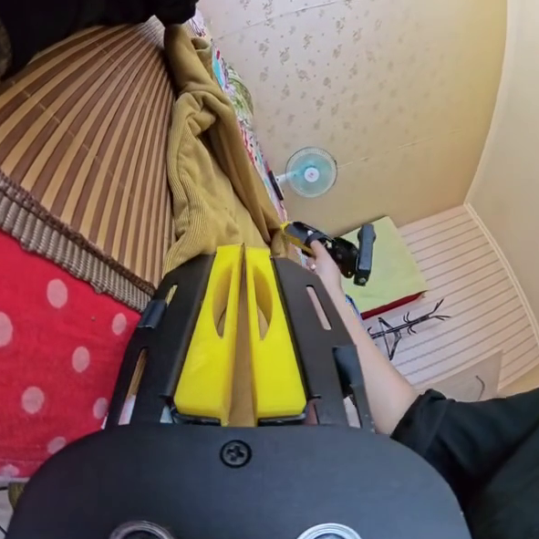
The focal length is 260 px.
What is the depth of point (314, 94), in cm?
166.0
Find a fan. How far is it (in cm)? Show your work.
Pixel: (312, 172)
Edge pixels: (288, 160), (333, 183)
Size in pixels = √((333 − 288)² + (183 − 160)²) = 51 px
Physical size ≈ 38.9 cm
Distance = focal length × physical size / size in pixels = 260 × 38.9 / 51 = 198.3 cm
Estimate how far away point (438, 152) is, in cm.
214.0
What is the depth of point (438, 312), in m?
2.369
